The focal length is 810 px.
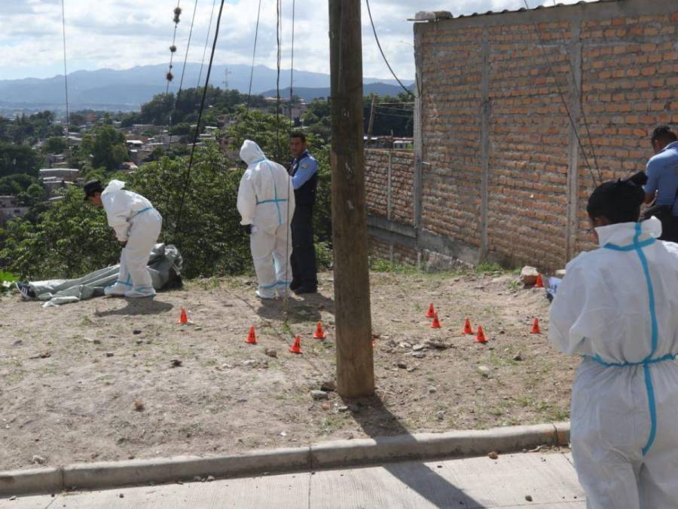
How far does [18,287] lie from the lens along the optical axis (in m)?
10.9

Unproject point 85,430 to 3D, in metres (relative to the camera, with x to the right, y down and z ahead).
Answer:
(-1.85, 1.28, 5.87)

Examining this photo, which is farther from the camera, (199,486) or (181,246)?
(181,246)

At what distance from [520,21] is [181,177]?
43.0ft

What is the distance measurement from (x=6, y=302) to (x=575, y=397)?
28.8 feet

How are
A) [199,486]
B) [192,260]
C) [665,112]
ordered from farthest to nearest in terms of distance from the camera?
1. [192,260]
2. [665,112]
3. [199,486]

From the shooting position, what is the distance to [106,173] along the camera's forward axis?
27562mm

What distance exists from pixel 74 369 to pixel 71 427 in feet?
3.95

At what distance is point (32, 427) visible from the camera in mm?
5926

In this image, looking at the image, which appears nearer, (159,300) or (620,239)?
(620,239)

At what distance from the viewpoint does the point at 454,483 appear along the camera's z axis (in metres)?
5.07

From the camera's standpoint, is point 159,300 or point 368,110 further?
point 368,110

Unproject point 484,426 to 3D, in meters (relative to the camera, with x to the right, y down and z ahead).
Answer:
(1.04, 1.23, 5.76)

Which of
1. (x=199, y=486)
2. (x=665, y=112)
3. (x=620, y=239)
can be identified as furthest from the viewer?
(x=665, y=112)

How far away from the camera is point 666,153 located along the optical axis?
754 cm

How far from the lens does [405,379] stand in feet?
22.1

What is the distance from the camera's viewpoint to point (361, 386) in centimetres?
627

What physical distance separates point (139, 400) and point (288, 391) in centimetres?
116

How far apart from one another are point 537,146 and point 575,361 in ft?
16.7

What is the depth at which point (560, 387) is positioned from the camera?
255 inches

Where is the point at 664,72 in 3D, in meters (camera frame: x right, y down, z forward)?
(3.78, -2.12, 9.36)

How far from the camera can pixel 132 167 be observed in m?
30.3

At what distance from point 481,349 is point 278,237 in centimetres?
317
